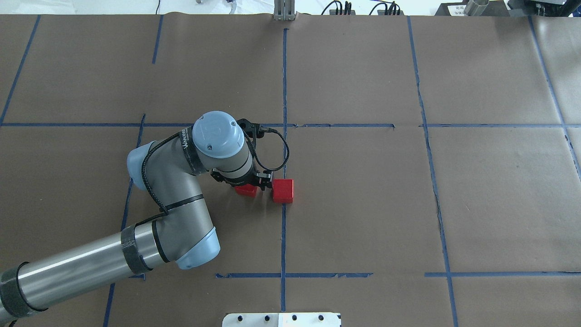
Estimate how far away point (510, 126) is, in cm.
90.0
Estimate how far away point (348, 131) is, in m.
0.893
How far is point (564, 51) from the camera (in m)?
0.994
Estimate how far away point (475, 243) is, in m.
0.789
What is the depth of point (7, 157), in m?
0.854
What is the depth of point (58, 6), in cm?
117.5
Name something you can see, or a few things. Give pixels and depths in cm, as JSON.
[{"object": "metal cup", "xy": [474, 7], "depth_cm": 107.5}, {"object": "aluminium profile post", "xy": [284, 10], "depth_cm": 99.2}]
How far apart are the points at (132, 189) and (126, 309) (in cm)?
28.7
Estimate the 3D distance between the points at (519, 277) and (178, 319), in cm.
80.6
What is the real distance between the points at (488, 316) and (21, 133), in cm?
128.9
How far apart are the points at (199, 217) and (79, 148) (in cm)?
55.5
